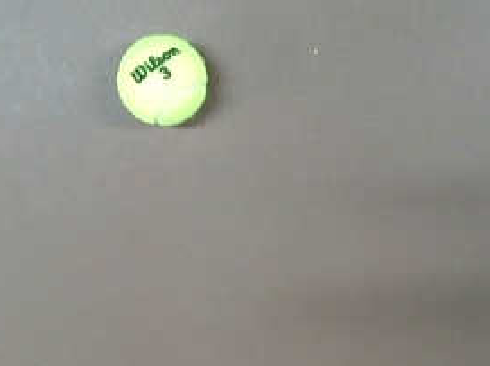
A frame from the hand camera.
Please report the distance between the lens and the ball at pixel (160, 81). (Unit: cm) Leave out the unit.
50.7

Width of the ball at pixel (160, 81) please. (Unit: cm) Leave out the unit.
6.7

